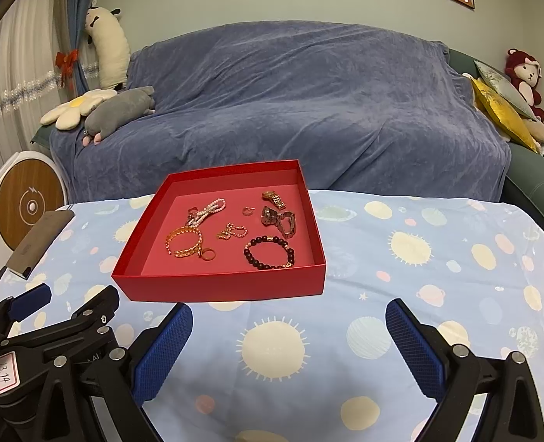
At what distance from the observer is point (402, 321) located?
0.279 feet

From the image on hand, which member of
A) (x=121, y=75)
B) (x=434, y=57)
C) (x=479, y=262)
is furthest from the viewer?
(x=121, y=75)

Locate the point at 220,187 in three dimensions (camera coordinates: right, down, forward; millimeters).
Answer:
(-95, -62, 430)

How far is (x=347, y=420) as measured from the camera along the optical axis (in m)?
0.141

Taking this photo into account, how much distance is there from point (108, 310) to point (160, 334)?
0.073 meters

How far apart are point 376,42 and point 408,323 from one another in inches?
58.04

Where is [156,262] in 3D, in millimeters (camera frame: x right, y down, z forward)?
(-162, 56, 303)

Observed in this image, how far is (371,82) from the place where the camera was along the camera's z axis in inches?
38.10

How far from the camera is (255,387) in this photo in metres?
0.175

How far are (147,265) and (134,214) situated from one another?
0.157 m

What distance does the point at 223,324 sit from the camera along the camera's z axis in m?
0.229

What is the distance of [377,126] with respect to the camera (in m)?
0.748

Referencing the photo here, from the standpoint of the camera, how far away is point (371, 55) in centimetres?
97.3

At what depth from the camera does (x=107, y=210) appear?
1.367 ft

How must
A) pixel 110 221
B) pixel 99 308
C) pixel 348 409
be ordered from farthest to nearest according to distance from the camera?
1. pixel 110 221
2. pixel 348 409
3. pixel 99 308

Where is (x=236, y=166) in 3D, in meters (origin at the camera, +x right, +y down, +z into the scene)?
(-0.063, -0.095, 0.407)

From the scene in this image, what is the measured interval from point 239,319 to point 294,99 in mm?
990

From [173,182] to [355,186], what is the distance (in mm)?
607

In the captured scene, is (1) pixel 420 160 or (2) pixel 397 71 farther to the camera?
(2) pixel 397 71

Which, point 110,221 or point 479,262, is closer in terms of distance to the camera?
point 479,262

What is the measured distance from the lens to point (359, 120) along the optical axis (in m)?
0.771

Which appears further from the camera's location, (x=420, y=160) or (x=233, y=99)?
(x=233, y=99)

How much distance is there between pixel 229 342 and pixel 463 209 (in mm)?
447
